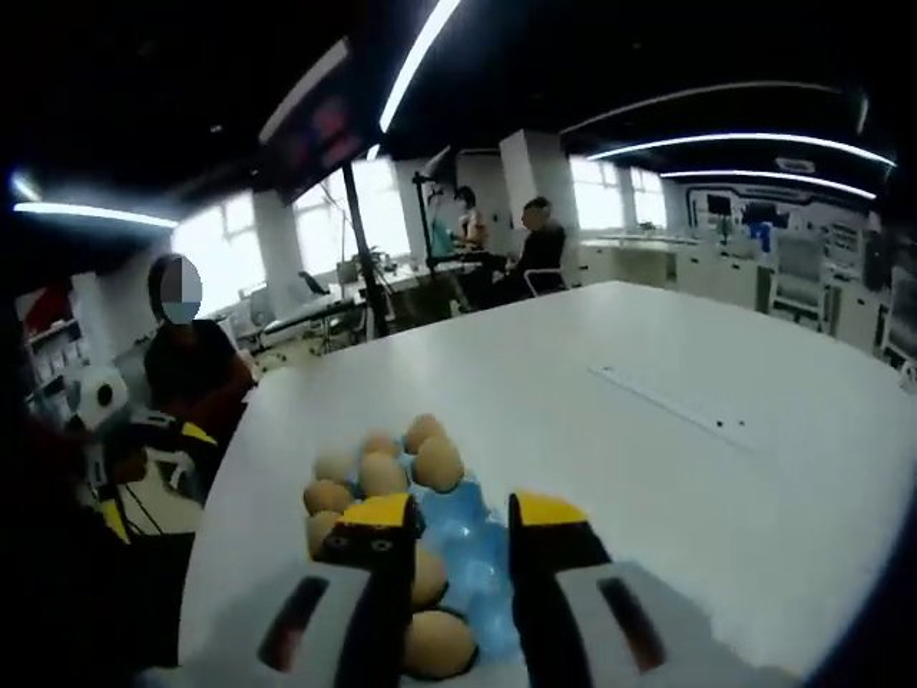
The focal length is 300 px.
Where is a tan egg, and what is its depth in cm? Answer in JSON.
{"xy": [437, 465], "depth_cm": 22.7}
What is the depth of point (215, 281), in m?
3.450
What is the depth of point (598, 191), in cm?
484.2
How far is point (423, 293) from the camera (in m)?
2.386
